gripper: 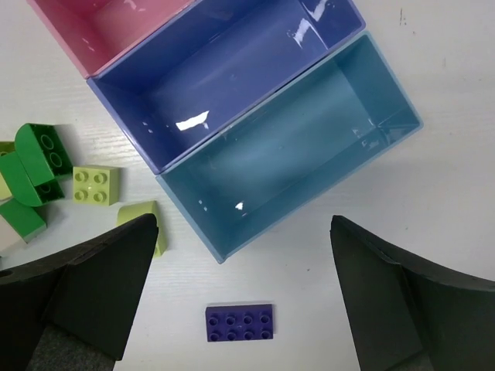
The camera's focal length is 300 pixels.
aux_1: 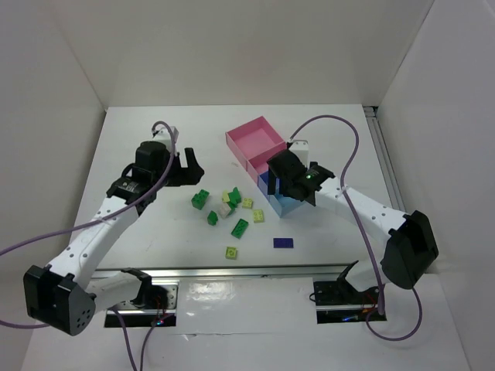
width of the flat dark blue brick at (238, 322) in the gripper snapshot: 3.5 centimeters
